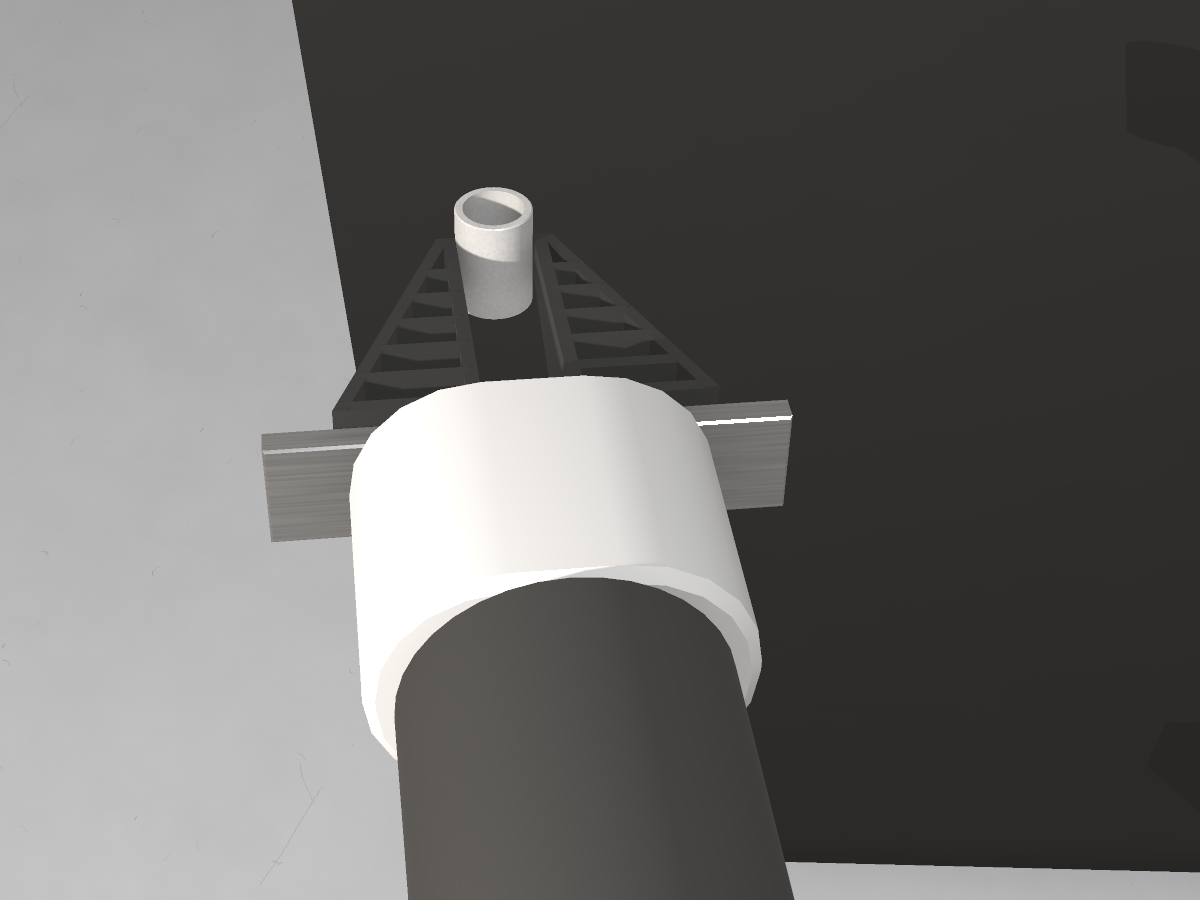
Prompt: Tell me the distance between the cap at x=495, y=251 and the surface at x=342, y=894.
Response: 846 mm

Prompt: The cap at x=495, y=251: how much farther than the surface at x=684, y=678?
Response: 123 mm

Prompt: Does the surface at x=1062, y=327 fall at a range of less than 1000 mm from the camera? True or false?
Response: true

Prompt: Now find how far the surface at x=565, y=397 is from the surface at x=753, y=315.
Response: 440 mm

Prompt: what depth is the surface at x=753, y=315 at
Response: 819 mm

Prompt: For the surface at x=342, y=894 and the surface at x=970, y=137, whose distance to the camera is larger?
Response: the surface at x=342, y=894

